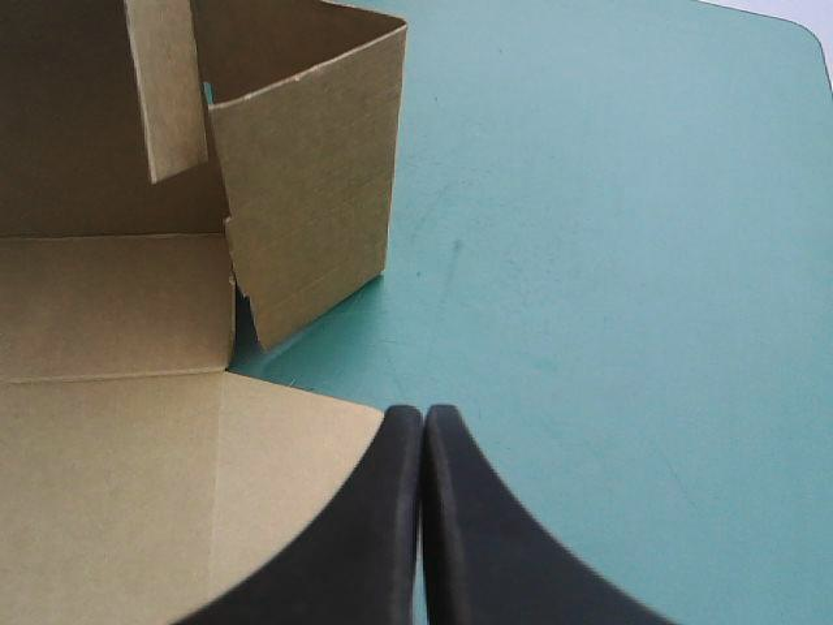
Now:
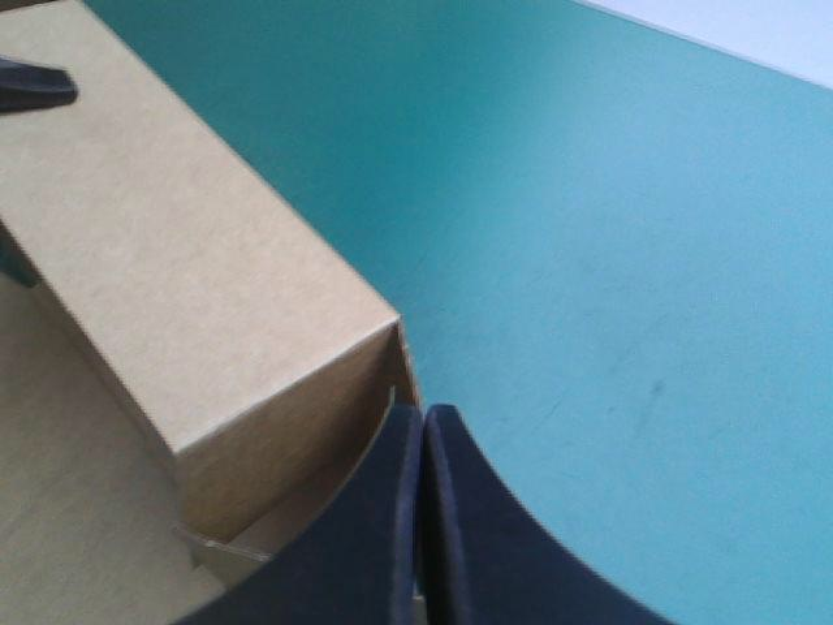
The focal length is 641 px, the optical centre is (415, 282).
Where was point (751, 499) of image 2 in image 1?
[555, 320]
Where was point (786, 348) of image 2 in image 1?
[561, 189]
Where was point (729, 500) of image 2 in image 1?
[537, 326]
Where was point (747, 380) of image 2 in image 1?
[534, 223]
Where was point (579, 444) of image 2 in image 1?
[395, 311]
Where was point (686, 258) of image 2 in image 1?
[462, 129]
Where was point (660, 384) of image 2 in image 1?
[459, 242]
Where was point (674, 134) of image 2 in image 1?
[431, 23]
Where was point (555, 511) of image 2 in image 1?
[382, 376]
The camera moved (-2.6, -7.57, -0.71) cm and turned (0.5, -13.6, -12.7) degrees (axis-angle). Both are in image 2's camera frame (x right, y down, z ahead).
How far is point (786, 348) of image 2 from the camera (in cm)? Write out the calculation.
In image 1: (561, 189)
Lens distortion: small
Without the rotation = (561, 189) rotated by (-0.5, 13.6, 12.7) degrees = (751, 242)
Shift in y = 242 - 348 = -106 px
Pixels from centre = 242 - 282 = -40 px
Depth = (focal length * move down - pixels from centre * move ahead) / shift = (641 * (-7.57) - (-40) * (-0.71)) / (-106) = (-4852.37 - 28.4) / (-106) = -4880.77 / (-106) = 46.0 cm
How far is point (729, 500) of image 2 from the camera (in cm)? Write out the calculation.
In image 1: (537, 326)
Lens distortion: small
Without the rotation = (537, 326) rotated by (-0.5, 13.6, 12.7) degrees = (689, 381)
Shift in y = 381 - 500 = -119 px
Pixels from centre = 381 - 282 = 99 px
Depth = (focal length * move down - pixels from centre * move ahead) / shift = (641 * (-7.57) - 99 * (-0.71)) / (-119) = (-4852.37 - (-70.29)) / (-119) = -4782.08 / (-119) = 40.2 cm
